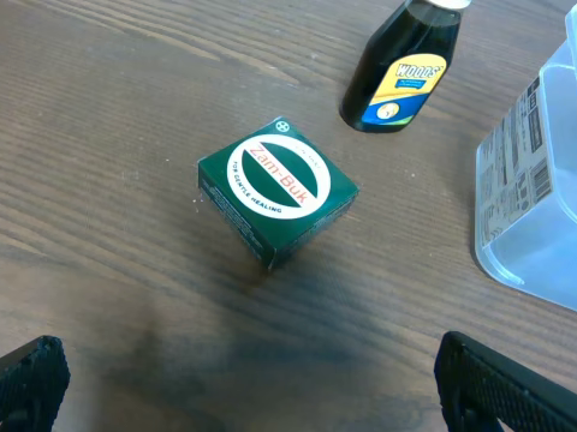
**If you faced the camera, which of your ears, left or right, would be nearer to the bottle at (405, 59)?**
left

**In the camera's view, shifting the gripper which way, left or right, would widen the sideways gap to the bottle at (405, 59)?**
left

